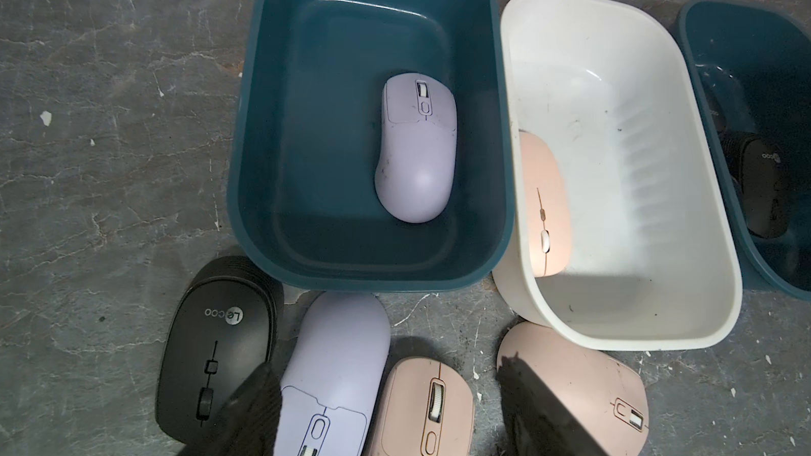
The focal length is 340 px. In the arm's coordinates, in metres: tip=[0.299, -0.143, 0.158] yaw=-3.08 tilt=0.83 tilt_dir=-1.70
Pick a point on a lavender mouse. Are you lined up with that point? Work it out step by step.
Lavender mouse: pixel (326, 378)
Spot straight below the gripper: (352, 354)
Error right in the picture ~ -0.015 m
Error up in the picture ~ -0.011 m
Picture right, in the arm's axes = (cos(yaw), sin(yaw)) = (cos(-3.08), sin(-3.08)) = (-0.998, -0.062)
Picture up, in the arm's axes = (-sin(yaw), cos(yaw)) = (0.062, -0.998)
Move = error right * picture right + error up * picture up = -0.015 * (-0.998, -0.062) + (-0.011) * (0.062, -0.998) = (0.014, 0.012) m
New position = tip + move = (0.299, -0.143) + (0.014, 0.012) = (0.313, -0.131) m
Distance to move = sqrt(0.014**2 + 0.012**2) = 0.018 m
Lined up (within 0.02 m)? 0.018 < 0.02, so yes
